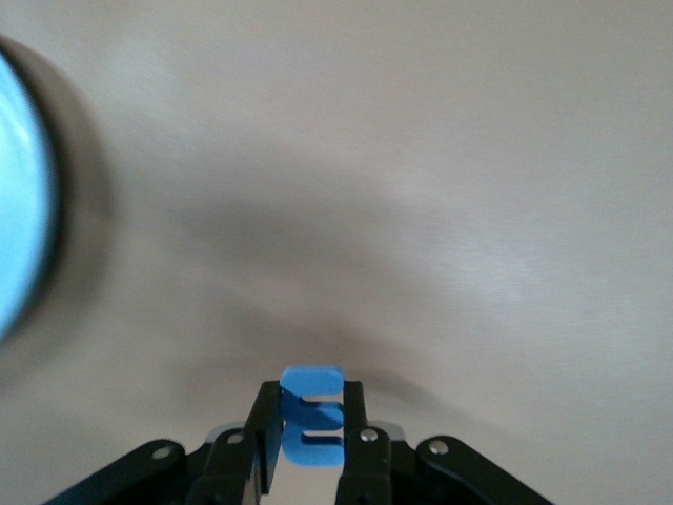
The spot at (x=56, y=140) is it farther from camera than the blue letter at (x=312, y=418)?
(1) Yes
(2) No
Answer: (1)
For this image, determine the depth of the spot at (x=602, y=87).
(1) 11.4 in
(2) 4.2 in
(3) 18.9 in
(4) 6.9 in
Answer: (4)
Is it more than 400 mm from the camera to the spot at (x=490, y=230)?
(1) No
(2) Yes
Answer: (1)
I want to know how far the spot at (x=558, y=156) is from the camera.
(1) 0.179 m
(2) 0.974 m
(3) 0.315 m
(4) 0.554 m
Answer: (1)
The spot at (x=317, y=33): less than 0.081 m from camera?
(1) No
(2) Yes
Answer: (1)
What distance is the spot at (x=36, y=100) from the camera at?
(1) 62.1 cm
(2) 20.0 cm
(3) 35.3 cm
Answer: (2)
